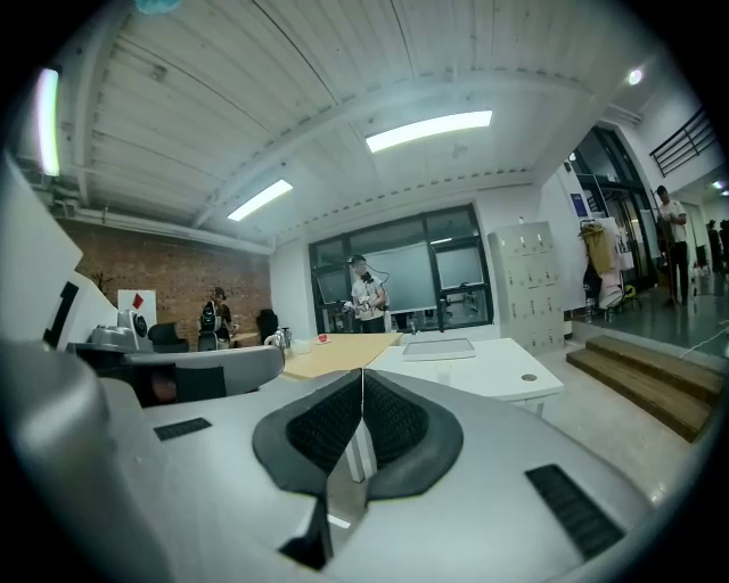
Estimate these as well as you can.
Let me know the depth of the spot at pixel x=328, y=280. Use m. 3.702 metres.
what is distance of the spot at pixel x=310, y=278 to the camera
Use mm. 3682 millimetres.
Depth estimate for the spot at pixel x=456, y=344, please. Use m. 0.892 metres.
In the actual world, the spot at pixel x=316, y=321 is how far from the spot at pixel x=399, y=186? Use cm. 310.4 centimetres.
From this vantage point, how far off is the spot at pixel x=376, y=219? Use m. 3.076 metres.
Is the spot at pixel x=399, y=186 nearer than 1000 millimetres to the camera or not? Nope.
